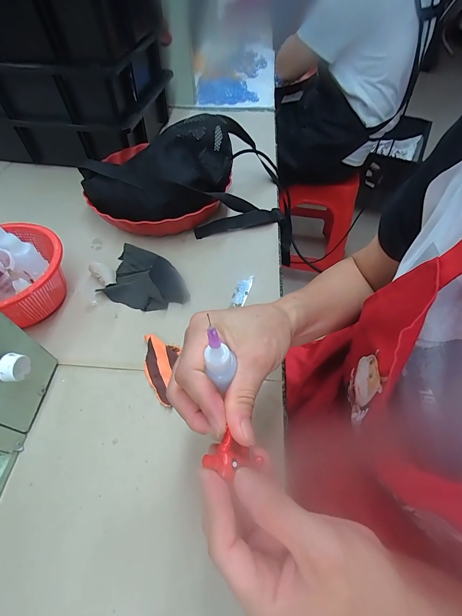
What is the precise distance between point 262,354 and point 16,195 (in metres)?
0.715

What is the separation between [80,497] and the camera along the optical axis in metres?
0.271

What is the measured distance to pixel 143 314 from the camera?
1.297 feet

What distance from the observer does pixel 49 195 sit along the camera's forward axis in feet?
2.138

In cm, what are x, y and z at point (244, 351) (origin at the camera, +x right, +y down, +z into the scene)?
(0.9, 2.9, 19.4)

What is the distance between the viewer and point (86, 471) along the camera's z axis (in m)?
0.285

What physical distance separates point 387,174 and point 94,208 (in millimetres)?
1445

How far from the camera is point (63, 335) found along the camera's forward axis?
0.372 metres

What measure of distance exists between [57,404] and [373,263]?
1.286 feet

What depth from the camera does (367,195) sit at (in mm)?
1444

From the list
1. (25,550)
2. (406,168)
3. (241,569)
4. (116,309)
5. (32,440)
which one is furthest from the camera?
(406,168)

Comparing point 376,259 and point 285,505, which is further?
point 376,259

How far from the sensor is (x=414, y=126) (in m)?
1.554

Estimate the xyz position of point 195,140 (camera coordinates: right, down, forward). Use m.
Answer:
(-0.057, -0.267, 0.469)

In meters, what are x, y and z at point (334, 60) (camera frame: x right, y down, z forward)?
(0.267, -0.640, 0.769)

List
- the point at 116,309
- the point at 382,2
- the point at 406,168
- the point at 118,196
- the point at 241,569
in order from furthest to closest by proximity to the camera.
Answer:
1. the point at 406,168
2. the point at 382,2
3. the point at 118,196
4. the point at 116,309
5. the point at 241,569

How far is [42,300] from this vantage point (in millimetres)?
377

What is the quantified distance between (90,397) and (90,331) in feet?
0.310

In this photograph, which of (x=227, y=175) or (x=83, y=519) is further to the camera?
(x=227, y=175)

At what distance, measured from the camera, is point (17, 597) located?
23.0cm

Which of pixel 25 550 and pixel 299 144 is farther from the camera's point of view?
pixel 299 144

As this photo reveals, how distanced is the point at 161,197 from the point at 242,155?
0.606 feet
